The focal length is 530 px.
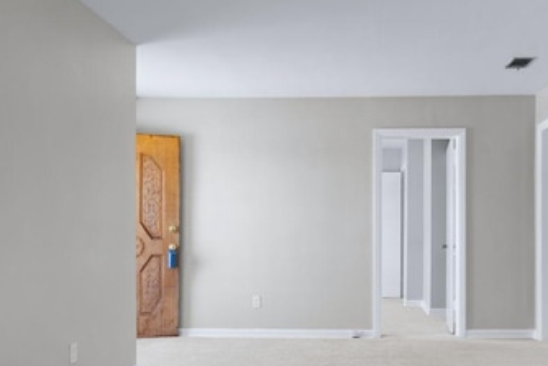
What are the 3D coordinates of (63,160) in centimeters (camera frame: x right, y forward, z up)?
(-117, 326, 11)

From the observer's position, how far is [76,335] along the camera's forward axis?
10.8ft

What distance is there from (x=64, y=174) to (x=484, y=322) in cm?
400

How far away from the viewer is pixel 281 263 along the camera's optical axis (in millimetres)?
5450

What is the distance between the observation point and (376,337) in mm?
5157

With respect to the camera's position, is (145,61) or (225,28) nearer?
(225,28)

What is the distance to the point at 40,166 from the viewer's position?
119 inches

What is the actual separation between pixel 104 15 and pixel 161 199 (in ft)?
7.40

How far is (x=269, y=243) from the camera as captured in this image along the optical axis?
5.50 metres

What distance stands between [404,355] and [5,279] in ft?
10.2

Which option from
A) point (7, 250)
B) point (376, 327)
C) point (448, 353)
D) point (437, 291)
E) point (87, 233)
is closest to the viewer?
point (7, 250)

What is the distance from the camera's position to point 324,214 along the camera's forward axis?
5.43 metres

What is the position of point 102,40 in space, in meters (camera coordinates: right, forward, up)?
(-1.09, 3.79, 0.91)

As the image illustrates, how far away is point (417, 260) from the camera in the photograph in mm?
7856

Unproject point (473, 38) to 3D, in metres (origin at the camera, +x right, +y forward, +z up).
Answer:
(1.43, 3.77, 1.02)

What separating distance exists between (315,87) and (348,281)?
76.2 inches

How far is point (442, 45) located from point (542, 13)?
0.76 m

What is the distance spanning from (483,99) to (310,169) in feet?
6.20

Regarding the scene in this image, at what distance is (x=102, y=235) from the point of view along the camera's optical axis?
12.0 feet

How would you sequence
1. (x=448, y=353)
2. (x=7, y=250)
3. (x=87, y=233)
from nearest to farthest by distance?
(x=7, y=250) → (x=87, y=233) → (x=448, y=353)

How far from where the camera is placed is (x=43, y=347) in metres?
2.96

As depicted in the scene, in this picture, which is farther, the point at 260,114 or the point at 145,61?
the point at 260,114
